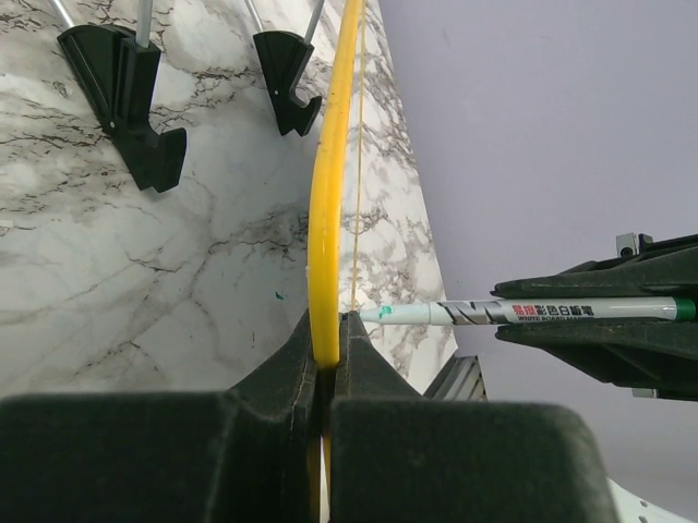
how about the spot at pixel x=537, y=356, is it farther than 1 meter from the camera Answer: no
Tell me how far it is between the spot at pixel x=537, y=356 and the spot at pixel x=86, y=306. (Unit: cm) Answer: roughly 62.2 centimeters
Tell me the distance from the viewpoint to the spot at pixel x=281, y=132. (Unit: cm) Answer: Around 32.3 centimeters.
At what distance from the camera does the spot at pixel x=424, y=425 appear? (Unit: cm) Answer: Approximately 3.1 centimeters.
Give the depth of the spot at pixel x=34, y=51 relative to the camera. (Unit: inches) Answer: Maybe 6.9 inches.
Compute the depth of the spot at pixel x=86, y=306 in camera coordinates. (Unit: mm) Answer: Depth: 176 millimeters.
